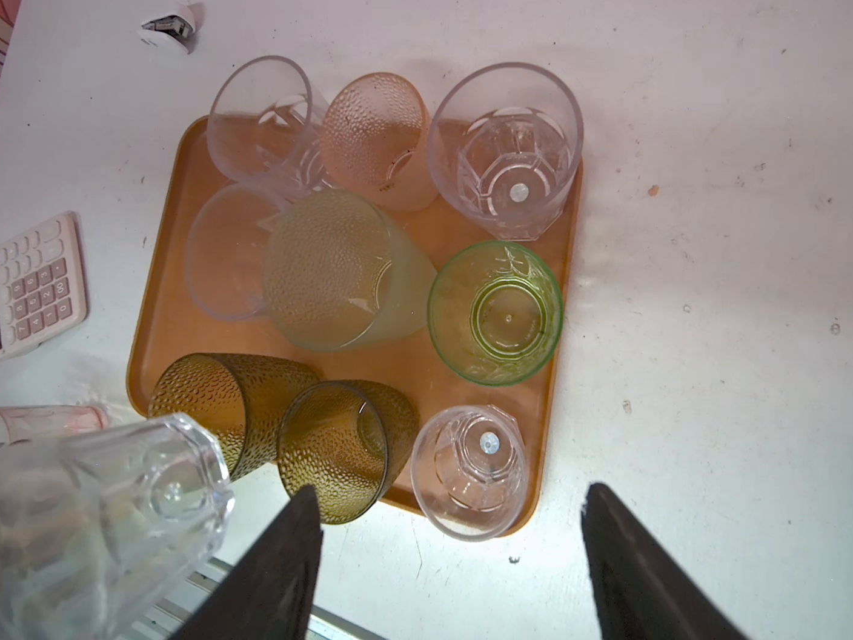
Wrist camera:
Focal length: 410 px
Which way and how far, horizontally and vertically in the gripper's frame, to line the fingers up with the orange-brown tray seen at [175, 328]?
left 24.6 centimeters and down 12.7 centimeters

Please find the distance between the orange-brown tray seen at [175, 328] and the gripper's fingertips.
approximately 38.0 centimeters

